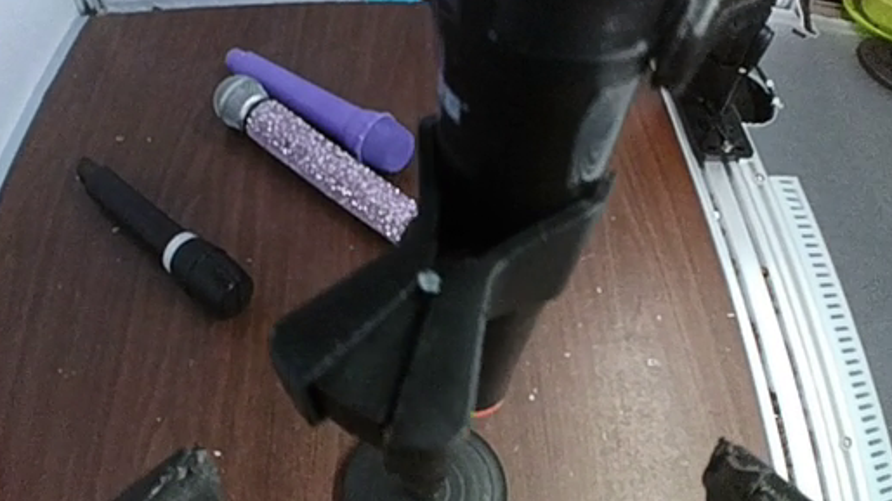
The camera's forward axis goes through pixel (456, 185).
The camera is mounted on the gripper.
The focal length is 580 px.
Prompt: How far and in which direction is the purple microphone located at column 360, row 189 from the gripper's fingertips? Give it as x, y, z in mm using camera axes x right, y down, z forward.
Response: (-80, -50, 373)

